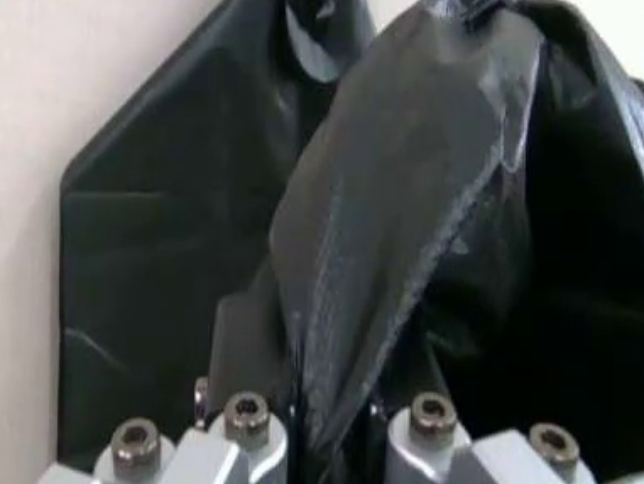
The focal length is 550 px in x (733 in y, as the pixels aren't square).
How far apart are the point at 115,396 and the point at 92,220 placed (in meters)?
0.085

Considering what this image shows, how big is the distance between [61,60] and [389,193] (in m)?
0.243

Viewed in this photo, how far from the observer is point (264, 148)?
35.8 centimetres

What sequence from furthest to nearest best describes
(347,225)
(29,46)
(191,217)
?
(191,217)
(29,46)
(347,225)

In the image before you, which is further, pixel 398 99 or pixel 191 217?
pixel 191 217

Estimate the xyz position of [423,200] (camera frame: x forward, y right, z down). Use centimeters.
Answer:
(11.0, 1.9, -0.6)

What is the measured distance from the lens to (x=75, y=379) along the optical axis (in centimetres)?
30.8

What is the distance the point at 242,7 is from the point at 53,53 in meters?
0.111

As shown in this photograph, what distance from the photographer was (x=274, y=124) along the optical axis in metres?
0.359

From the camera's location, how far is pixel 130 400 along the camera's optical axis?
33.3 cm

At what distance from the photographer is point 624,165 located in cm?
14.7

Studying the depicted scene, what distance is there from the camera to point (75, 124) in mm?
299

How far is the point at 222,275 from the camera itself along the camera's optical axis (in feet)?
1.179

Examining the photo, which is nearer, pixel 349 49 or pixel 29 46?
pixel 29 46

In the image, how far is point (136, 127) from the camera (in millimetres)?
308

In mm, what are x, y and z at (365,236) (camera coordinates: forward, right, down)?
(109, 8, -1)

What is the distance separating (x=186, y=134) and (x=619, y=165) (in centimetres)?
23.8

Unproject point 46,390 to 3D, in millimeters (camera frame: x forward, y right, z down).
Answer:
(321, -171, 69)

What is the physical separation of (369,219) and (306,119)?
0.270 m

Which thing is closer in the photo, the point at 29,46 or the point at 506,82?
the point at 506,82

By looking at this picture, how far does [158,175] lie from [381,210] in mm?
236

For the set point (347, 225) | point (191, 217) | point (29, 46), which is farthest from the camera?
point (191, 217)

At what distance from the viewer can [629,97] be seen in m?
0.151
